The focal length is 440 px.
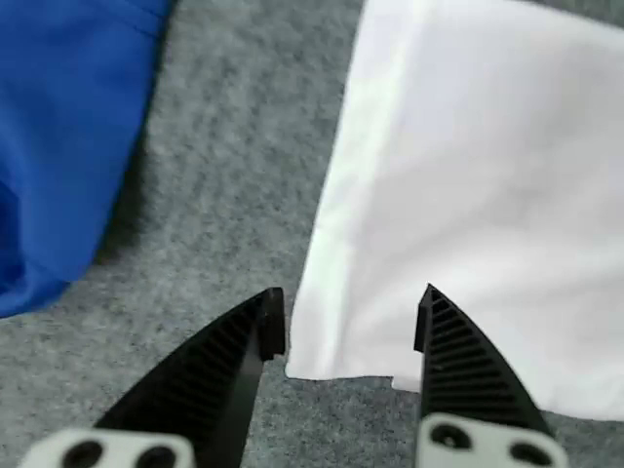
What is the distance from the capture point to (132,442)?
0.07 m

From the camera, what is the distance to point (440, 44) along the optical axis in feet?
0.47

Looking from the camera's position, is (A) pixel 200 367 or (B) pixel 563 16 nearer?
(A) pixel 200 367

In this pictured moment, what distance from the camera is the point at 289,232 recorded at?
0.559 feet

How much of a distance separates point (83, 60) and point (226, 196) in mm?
62

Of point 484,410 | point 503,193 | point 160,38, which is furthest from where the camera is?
point 503,193

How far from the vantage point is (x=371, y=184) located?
0.535ft

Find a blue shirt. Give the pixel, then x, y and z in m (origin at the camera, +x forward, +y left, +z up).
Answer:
[69, 127], at (0.140, 0.073, 0.032)

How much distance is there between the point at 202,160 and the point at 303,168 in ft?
0.12

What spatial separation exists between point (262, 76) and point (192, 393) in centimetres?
10.2

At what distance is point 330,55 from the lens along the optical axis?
0.14 m

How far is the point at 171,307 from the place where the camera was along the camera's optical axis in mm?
183

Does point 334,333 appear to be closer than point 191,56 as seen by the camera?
No

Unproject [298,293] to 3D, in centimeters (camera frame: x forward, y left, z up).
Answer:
(18.1, 0.1, -2.6)

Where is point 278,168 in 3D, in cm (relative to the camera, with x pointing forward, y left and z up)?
(16.0, 0.8, 2.2)

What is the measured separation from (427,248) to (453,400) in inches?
3.76

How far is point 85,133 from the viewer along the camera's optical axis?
5.60 inches

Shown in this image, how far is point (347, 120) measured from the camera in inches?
6.04
